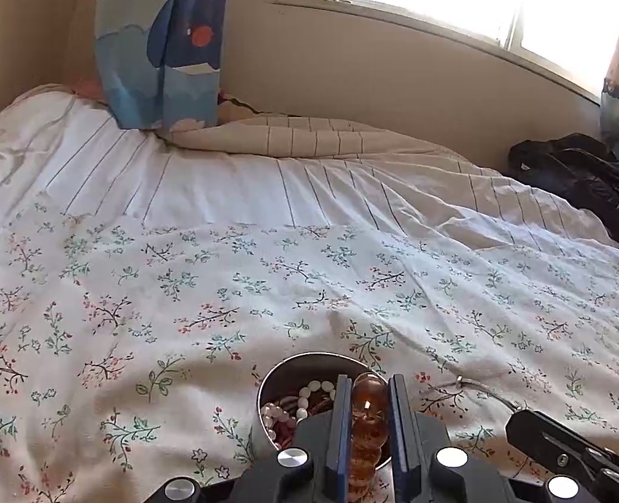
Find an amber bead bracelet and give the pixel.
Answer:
(366,431)

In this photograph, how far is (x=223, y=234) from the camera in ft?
1.653

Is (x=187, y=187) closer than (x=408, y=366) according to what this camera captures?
No

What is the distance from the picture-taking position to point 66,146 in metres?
0.540

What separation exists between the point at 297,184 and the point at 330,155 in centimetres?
18.8

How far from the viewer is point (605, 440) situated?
7.75 inches

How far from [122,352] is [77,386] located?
4.9 centimetres

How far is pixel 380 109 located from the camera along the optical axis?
3.281 feet

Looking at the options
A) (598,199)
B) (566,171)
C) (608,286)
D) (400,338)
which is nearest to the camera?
(400,338)

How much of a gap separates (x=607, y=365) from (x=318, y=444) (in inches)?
15.62

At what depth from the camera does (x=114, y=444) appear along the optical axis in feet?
0.625

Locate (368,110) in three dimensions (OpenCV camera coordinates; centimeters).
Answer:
(15.8, -41.1, 99.8)

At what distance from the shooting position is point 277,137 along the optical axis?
32.32 inches

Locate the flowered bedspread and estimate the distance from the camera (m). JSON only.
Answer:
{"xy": [130, 294], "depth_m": 0.355}

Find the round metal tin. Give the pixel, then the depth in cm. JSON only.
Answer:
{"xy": [272, 383], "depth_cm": 23.2}

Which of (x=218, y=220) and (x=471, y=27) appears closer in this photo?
(x=218, y=220)

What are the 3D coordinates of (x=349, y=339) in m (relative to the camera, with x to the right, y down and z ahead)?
(0.034, 0.076, 0.310)

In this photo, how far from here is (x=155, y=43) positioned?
0.697 m

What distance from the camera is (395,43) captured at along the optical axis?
3.041 ft

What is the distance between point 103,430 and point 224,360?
0.110 m
